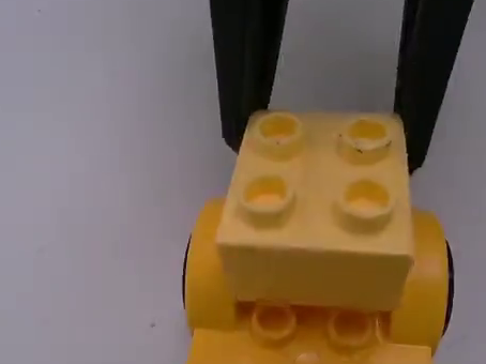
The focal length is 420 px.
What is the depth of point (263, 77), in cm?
9.3
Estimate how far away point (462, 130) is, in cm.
16.0
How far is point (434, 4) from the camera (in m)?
0.074
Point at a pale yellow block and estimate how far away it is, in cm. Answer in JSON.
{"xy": [316, 214], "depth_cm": 7.2}
